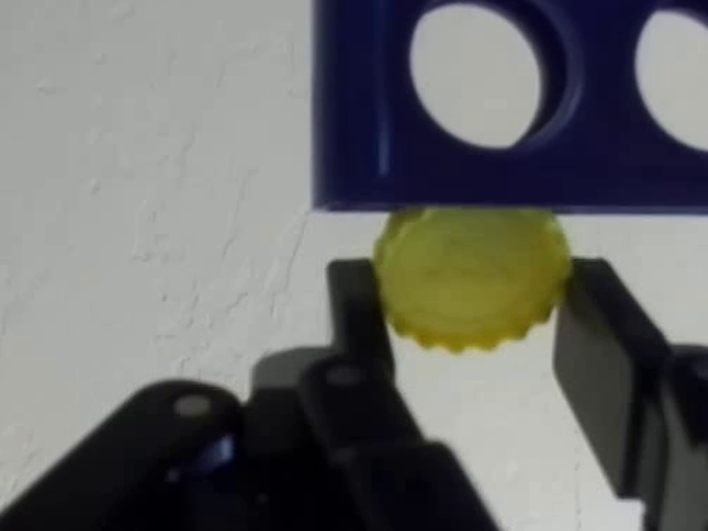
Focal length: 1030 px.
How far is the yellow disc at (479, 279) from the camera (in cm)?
16.3
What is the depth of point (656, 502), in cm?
12.9
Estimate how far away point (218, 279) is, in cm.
32.2
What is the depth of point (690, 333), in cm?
52.9
